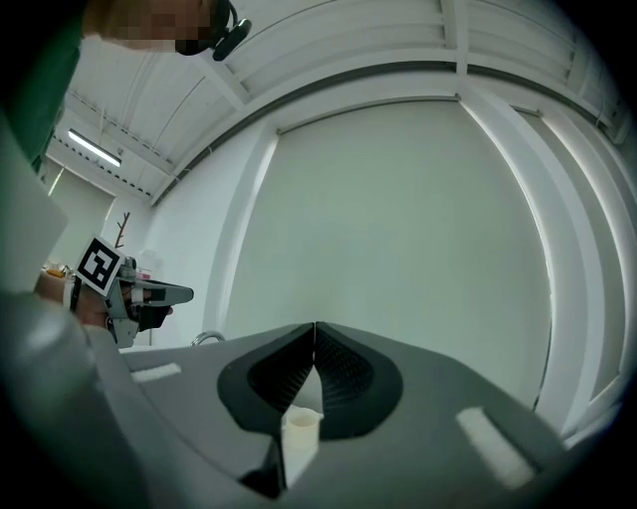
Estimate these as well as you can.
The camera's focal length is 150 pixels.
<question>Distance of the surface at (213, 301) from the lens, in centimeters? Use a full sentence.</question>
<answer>The estimated depth of the surface at (213, 301) from the camera is 67.3cm.</answer>
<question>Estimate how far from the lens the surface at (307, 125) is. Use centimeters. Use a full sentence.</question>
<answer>Looking through the camera, the surface at (307, 125) is about 112.0cm away.</answer>
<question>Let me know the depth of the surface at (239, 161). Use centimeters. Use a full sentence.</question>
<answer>Relative to the camera, the surface at (239, 161) sits at a depth of 98.1cm.</answer>
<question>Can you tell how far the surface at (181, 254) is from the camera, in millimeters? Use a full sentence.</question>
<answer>The camera is separated from the surface at (181, 254) by 944mm.</answer>
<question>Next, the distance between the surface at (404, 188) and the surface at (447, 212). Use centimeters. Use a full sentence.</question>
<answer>The Euclidean distance from the surface at (404, 188) to the surface at (447, 212) measures 21.1cm.</answer>
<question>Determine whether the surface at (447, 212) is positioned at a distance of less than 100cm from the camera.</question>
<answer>yes</answer>
